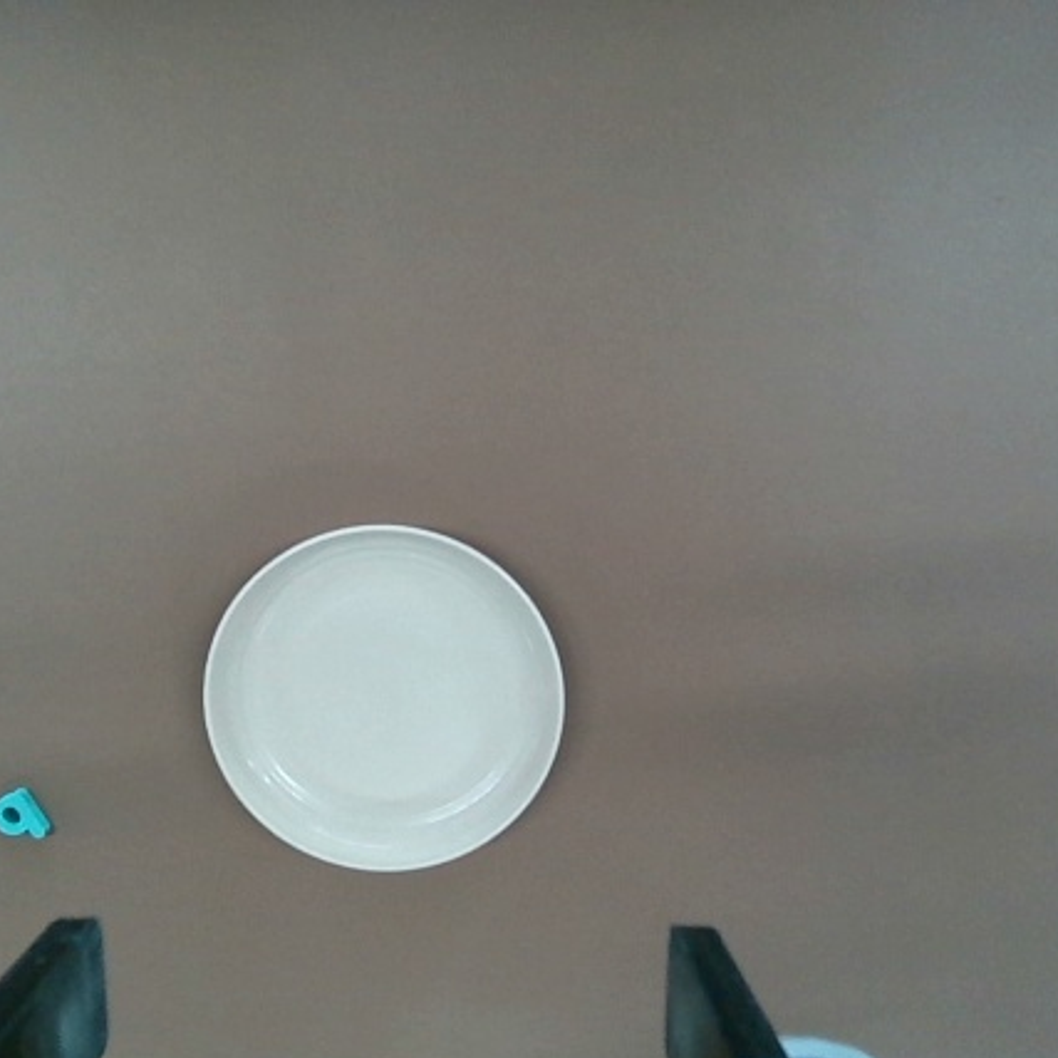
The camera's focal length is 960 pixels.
Tell me how wide the plate located at (382, 682) is. No need to be exact.
The physical width of the plate located at (382, 682) comes out to 20cm.
Range to the plate located at (382, 682)? No need to be exact.
The photo places the plate located at (382, 682) at a depth of 55cm.
